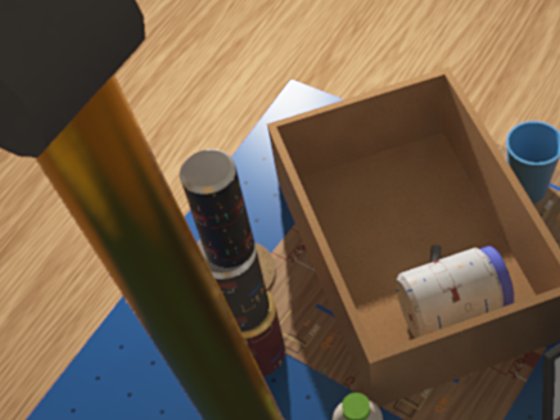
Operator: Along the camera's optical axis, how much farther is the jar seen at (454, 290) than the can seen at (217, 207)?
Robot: 20.4cm
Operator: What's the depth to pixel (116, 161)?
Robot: 56.4cm
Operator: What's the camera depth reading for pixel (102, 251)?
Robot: 62.3cm
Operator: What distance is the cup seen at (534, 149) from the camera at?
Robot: 122.9cm
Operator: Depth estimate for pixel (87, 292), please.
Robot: 198.8cm
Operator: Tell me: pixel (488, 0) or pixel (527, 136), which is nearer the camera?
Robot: pixel (527, 136)
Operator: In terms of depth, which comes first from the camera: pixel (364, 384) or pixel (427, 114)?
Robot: pixel (364, 384)
